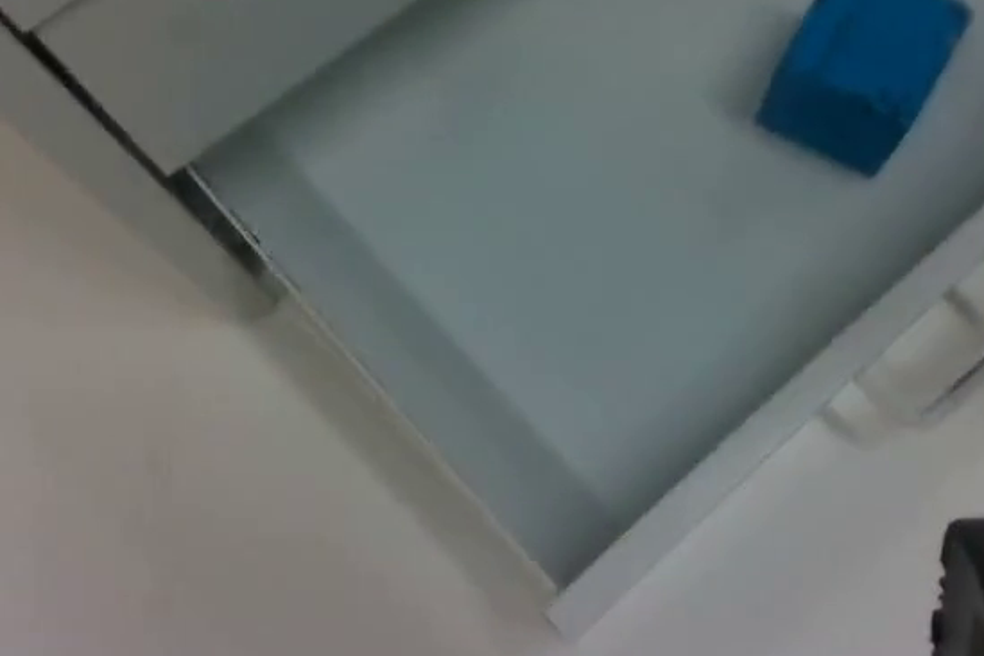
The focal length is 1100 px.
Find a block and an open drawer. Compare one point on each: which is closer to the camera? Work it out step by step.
Block: at (864, 60), depth ≈ 36.4 cm
Open drawer: at (592, 309), depth ≈ 40.2 cm
Depths: 36.4 < 40.2
Closer to the camera: block
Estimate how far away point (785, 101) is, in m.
0.388
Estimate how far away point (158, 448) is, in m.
0.404
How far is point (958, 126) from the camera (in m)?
0.415
